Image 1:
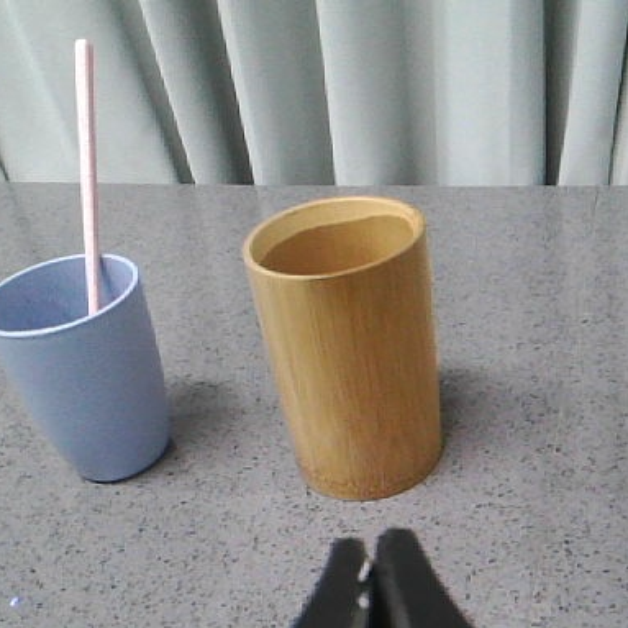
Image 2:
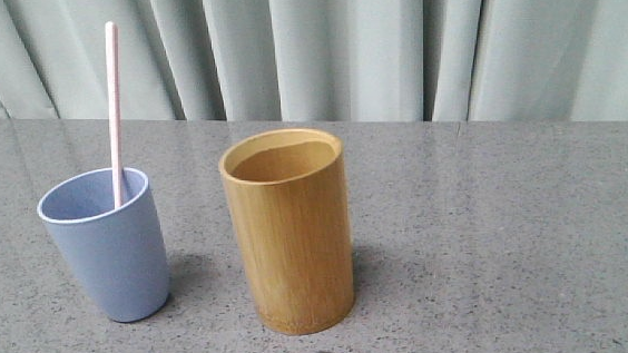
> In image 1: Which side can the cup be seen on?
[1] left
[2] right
1
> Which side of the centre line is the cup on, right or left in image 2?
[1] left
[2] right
1
